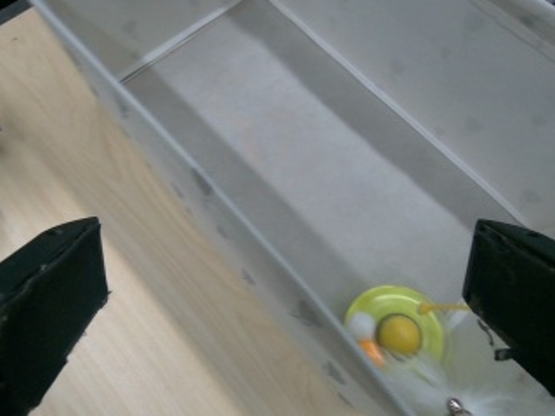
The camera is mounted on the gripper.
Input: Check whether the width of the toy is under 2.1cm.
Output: no
